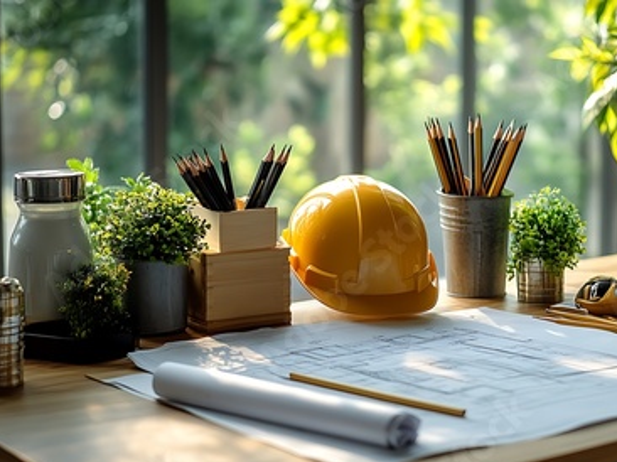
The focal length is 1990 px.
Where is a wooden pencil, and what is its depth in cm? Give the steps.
Pixel: (380, 395)
Edges: (290, 375), (464, 413)
Span in pixels = √((464 - 290)² + (413 - 375)²) = 178 px
Physical span ≈ 18.0 cm
Depth = focal length · physical span / span in pixels = 1990 · 18.0 / 178 = 201.2 cm
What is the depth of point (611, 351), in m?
2.25
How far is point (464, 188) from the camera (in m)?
2.57
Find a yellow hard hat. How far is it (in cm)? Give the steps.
Pixel: (363, 248)
Edges: (299, 201), (435, 304)
Span in pixels = √((435 - 299)² + (304 - 201)²) = 171 px
Physical span ≈ 20.9 cm
Depth = focal length · physical span / span in pixels = 1990 · 20.9 / 171 = 243.2 cm
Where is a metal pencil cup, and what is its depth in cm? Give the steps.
Pixel: (474, 243)
Edges: (474, 198), (477, 297)
Span in pixels = √((477 - 474)² + (297 - 198)²) = 99 px
Physical span ≈ 12.8 cm
Depth = focal length · physical span / span in pixels = 1990 · 12.8 / 99 = 257.3 cm
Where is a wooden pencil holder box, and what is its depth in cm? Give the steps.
Pixel: (240, 273)
Edges: (230, 329), (250, 209)
Span in pixels = √((250 - 230)² + (329 - 209)²) = 122 px
Physical span ≈ 14.3 cm
Depth = focal length · physical span / span in pixels = 1990 · 14.3 / 122 = 233.3 cm
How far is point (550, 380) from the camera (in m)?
2.12
